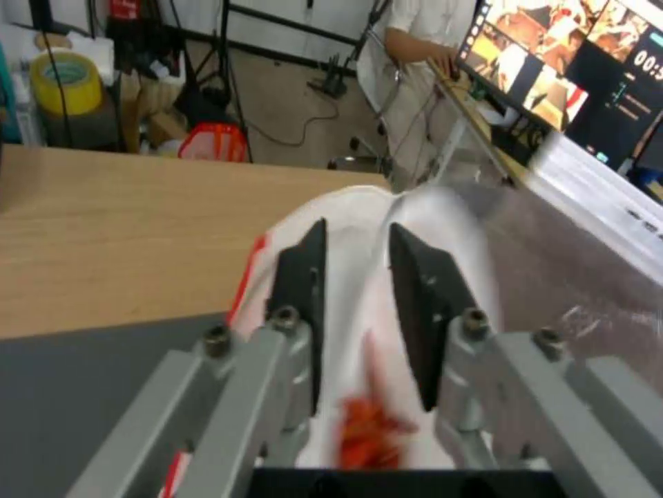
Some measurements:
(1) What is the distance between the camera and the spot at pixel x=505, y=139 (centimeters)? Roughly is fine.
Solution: 122cm.
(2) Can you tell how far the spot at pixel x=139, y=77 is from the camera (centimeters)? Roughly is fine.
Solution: 172cm.
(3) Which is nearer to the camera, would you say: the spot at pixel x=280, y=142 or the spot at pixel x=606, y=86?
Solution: The spot at pixel x=606, y=86.
